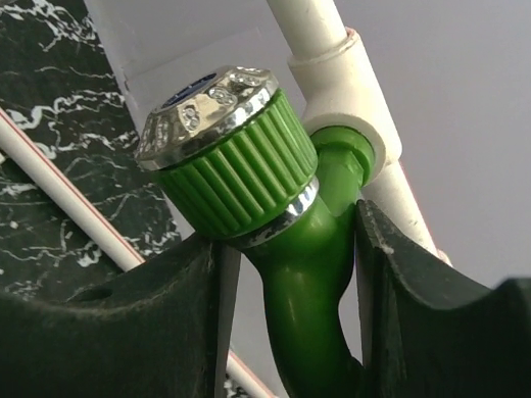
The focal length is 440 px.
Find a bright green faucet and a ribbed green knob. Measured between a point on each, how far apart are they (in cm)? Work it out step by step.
Bright green faucet: at (261, 183), depth ≈ 9.8 cm
Ribbed green knob: at (226, 148), depth ≈ 9.3 cm
Offset across the image ≈ 1.0 cm
Depth offset = 9.8 − 9.3 = 0.5 cm
Distance = √(offset across the image² + depth offset²) = √(1.0² + 0.5²) = 1.1 cm
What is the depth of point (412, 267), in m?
0.086
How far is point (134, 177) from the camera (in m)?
0.631
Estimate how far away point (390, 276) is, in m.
0.083
